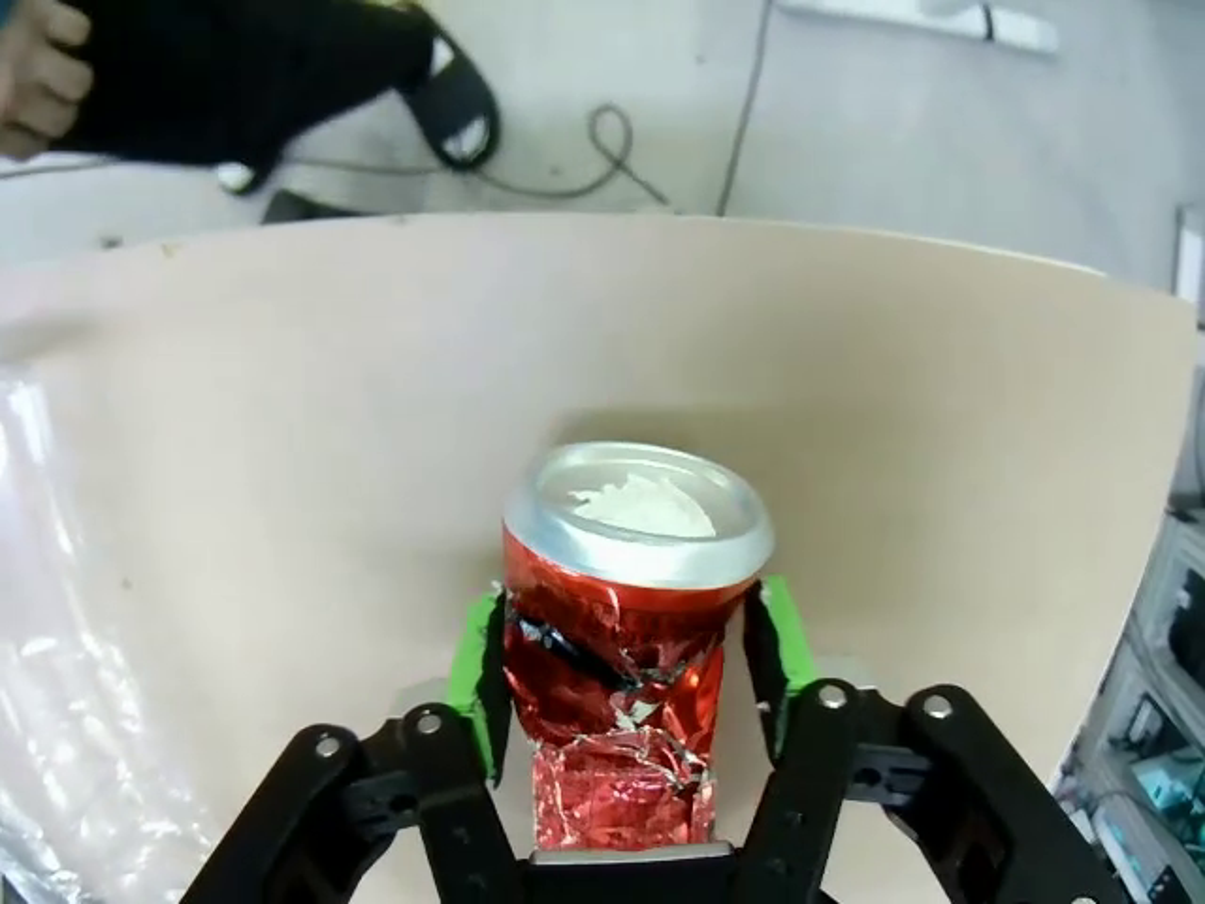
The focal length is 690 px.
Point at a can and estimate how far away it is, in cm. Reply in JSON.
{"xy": [637, 545], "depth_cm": 11.4}
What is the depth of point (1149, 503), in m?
0.148
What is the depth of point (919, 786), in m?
0.092
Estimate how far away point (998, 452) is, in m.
0.145
